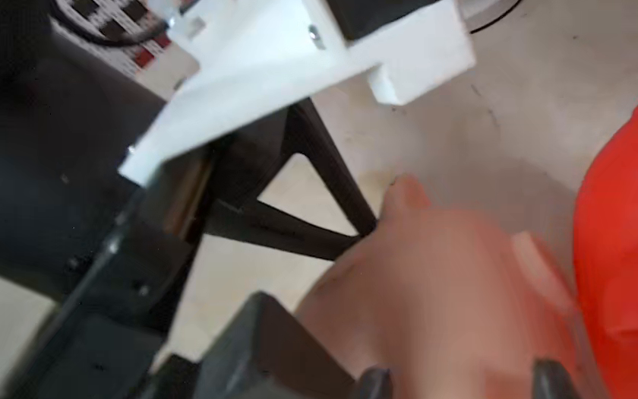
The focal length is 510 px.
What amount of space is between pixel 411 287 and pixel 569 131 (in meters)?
0.162

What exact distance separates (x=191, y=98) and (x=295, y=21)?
0.033 meters

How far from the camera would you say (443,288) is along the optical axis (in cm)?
16.7

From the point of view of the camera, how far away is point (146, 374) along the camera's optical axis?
14.2cm

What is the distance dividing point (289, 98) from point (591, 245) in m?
0.111

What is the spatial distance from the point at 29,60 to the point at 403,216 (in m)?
0.124

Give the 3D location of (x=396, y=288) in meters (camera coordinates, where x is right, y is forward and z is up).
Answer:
(0.027, 0.174, -0.027)

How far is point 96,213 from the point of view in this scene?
14.7cm

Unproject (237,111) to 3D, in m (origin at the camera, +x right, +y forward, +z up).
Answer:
(-0.018, 0.131, 0.021)

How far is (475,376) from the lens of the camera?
0.152 meters

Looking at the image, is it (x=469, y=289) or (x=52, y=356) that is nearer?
(x=52, y=356)

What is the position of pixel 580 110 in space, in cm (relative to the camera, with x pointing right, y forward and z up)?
(15.4, 27.3, 4.8)

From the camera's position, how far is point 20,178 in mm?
142

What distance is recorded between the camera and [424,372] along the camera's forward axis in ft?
0.509

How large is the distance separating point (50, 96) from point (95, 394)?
6.7cm

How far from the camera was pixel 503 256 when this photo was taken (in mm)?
177

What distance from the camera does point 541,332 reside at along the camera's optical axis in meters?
0.167

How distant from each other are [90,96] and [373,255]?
97 millimetres

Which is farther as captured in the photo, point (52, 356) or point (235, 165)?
point (235, 165)

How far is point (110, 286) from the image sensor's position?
0.416 ft
